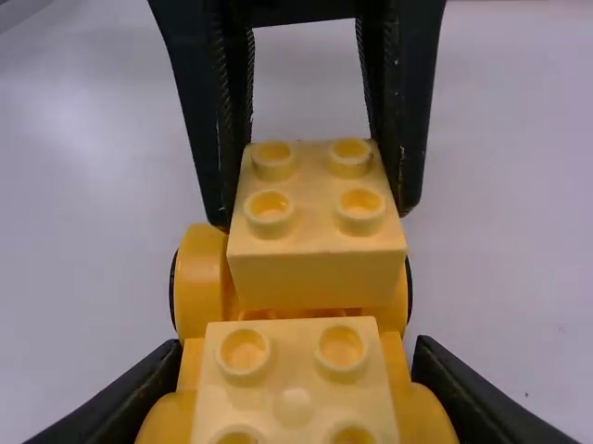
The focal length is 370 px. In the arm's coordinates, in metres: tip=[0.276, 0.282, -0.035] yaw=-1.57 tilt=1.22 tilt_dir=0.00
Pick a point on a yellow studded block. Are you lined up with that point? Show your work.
Yellow studded block: at (296, 371)
Where the gripper would land, going straight down: (300, 359)
Error right in the image ≈ 0.000 m
Error up in the image ≈ -0.018 m
Image right, in the arm's axes = (cos(yaw), sin(yaw)) = (cos(-1.57), sin(-1.57)) = (0.001, -1.000)
Image up, in the arm's axes = (-sin(yaw), cos(yaw)) = (1.000, 0.001)
Move = error right × image right + error up × image up = 0.000 × (0.001, -1.000) + (-0.018) × (1.000, 0.001) = (-0.018, 0.000) m
Goal = tip + move = (0.276, 0.282) + (-0.018, 0.000) = (0.258, 0.282) m
Distance to move = √((-0.018)² + 0.000²) = 0.018 m
Lined up (within 0.02 m)? 0.018 < 0.02, so yes
